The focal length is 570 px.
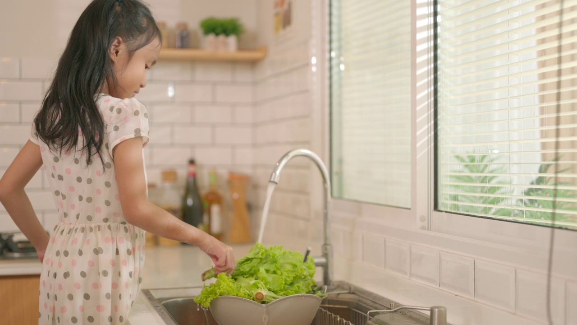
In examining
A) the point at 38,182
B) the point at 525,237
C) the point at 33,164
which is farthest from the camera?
the point at 38,182

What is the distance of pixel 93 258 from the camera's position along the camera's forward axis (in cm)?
103

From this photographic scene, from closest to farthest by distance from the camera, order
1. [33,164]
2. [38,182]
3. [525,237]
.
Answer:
[525,237] < [33,164] < [38,182]

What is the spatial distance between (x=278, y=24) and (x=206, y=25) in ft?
1.02

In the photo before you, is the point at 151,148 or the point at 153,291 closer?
the point at 153,291

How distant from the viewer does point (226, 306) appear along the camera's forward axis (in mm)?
1072

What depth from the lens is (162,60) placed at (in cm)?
226

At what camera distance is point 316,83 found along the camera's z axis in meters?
1.75

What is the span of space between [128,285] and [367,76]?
836mm

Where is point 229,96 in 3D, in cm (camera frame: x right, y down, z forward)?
(-24, -27, 235)

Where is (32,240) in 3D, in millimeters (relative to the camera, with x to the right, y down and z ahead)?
(-557, 170, 1238)

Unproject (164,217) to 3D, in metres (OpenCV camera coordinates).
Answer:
(-0.22, 0.10, 1.01)

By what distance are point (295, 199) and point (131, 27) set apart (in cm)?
100

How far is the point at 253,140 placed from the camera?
7.80 feet

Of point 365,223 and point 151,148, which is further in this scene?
point 151,148

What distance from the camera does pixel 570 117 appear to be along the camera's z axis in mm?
903

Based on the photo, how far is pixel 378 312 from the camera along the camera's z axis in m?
1.17

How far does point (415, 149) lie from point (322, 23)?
0.64m

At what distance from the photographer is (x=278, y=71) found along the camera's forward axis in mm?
2088

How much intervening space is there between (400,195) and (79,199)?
29.0 inches

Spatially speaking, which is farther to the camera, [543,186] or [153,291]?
[153,291]

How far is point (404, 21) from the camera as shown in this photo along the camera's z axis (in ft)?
4.43

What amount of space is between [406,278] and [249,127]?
126 centimetres
